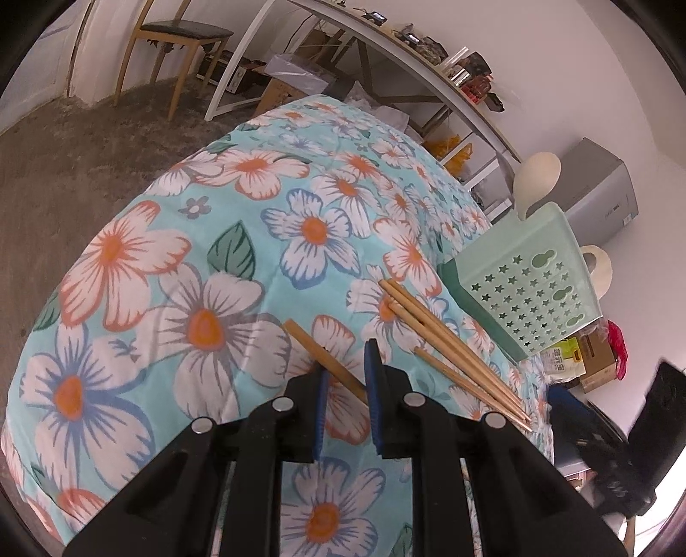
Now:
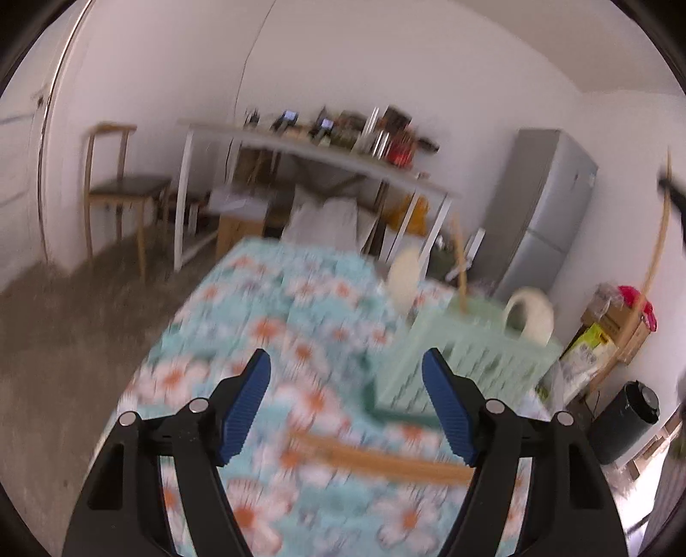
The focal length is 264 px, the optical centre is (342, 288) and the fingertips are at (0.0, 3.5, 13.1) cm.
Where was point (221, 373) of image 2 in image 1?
[323, 178]
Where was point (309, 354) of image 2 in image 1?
[405, 206]
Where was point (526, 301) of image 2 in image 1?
[596, 256]
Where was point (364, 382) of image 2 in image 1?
[439, 261]
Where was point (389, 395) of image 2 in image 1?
[473, 280]
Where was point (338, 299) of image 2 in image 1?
[419, 177]
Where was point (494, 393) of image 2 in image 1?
[543, 323]
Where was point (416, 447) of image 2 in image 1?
[479, 345]
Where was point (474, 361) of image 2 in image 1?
[552, 281]
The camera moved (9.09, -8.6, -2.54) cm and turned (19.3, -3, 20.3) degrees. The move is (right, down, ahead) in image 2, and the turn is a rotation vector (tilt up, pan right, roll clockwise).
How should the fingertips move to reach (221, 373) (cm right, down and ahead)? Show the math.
In image 1: (323, 178)
Lens distortion: too large to triangulate
Depth by eye ≈ 21.4 cm
Right of the camera ≈ -11.1 cm
Down from the camera ≈ 7.8 cm
From the fingertips = (right, down, depth) - fingertips = (-11.1, 7.8, 21.4) - (0.0, 3.5, 13.1) = (-11.1, 4.3, 8.3) cm
If I closed now, would that point be between the fingertips? no
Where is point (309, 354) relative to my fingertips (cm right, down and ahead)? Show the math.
In image 1: (405, 206)
Lens distortion: small
With the camera's turn undone = (405, 206) rotated by (-19.3, 3, -20.3) degrees = (400, 277)
Shift in x = 400 - 309 = 91 px
Pixels from centre = 400 - 342 = 58 px
Depth = (focal length * move right - pixels from centre * move ahead) / shift = (264 * 9.09 - 58 * (-2.54)) / 91 = (2399.76 - (-147.32)) / 91 = 2547.08 / 91 = 28.0 cm
Right of the camera ≈ -3.6 cm
Down from the camera ≈ 7.2 cm
From the fingertips = (right, down, depth) - fingertips = (-3.6, 7.2, 28.0) - (0.0, 3.5, 13.1) = (-3.6, 3.7, 14.9) cm
If I closed now, would that point be between the fingertips? no
